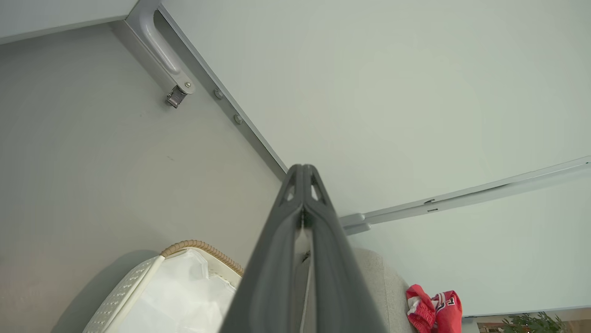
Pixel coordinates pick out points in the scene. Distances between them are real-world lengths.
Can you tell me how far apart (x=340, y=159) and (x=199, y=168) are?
422mm

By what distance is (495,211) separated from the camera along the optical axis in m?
0.743

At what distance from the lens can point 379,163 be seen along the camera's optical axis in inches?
28.19

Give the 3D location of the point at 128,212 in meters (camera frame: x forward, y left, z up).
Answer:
(0.416, 0.318, -0.099)

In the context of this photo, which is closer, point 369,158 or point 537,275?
point 369,158

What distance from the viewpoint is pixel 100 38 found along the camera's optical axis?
1.529 feet

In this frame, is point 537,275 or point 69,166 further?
point 537,275

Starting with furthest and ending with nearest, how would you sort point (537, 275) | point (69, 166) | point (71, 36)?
point (537, 275), point (71, 36), point (69, 166)

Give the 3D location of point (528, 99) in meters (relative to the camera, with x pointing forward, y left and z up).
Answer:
(0.518, -0.556, 0.145)

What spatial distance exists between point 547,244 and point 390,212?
59.0cm

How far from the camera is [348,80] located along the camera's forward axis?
1.885 ft

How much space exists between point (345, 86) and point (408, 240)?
2.288 ft

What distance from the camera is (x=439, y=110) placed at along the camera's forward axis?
0.578m

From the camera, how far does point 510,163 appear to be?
634 mm

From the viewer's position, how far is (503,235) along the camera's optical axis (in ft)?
2.619

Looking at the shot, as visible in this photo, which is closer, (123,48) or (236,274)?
(236,274)

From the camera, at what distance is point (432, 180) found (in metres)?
0.719

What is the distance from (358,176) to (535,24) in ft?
1.791

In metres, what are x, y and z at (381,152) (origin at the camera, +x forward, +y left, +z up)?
(0.689, -0.258, 0.021)

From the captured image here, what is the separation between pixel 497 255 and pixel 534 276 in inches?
9.69

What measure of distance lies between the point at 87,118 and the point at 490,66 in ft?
2.764

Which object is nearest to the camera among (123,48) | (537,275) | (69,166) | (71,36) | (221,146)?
(69,166)

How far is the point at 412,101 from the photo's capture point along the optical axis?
580 mm
